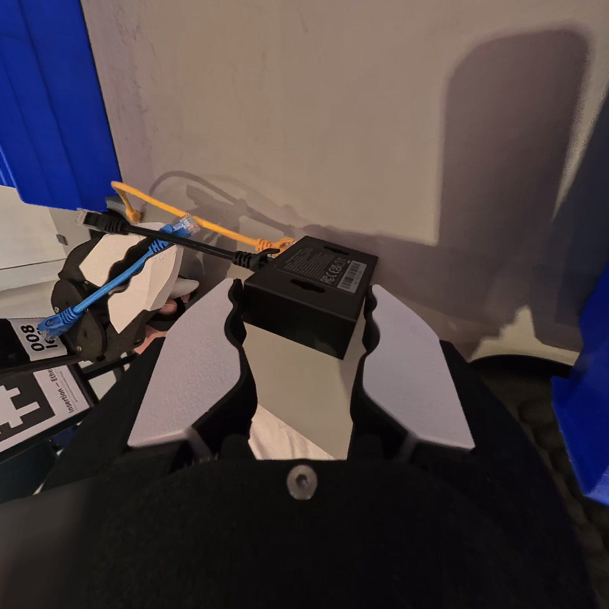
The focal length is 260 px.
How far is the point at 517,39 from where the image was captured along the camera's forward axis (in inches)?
4.17

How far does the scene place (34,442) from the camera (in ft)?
2.082

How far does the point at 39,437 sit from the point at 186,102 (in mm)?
869

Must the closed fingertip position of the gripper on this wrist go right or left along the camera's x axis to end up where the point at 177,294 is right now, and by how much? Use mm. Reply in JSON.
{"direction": "left", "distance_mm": 111}

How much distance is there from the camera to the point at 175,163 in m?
0.258

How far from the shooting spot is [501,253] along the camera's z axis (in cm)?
13.3

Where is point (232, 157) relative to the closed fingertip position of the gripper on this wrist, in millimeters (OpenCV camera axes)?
(-60, -113, 71)

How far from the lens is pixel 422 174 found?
0.141 meters

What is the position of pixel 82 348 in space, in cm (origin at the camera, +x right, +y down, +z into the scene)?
(-19.4, 3.9, 22.4)

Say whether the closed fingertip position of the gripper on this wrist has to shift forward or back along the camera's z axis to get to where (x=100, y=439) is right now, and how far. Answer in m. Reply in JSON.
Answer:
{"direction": "back", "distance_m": 0.084}

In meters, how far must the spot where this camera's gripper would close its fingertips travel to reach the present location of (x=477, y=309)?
0.102

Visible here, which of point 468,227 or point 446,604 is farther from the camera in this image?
point 468,227

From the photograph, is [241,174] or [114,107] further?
[114,107]

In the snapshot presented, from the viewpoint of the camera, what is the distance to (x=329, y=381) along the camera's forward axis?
0.239m

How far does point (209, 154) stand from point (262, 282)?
0.179 m

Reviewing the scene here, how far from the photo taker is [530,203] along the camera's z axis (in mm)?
120

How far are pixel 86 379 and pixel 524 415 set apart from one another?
0.993m

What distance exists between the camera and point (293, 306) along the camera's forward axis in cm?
11.0

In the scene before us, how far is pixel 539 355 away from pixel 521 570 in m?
0.138

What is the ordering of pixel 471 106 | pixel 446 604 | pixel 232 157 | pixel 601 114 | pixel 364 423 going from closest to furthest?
pixel 446 604 → pixel 364 423 → pixel 601 114 → pixel 471 106 → pixel 232 157

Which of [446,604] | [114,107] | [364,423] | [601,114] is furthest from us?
[114,107]

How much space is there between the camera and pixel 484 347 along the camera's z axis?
6.03 inches

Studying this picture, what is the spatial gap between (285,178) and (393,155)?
0.080 metres

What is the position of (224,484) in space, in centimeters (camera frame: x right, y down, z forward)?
(-1.5, 3.4, 4.8)

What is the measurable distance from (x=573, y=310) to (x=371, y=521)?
5.84 inches

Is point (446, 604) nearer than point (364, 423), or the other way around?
point (446, 604)

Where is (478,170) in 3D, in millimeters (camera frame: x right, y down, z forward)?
(87, -67, 127)
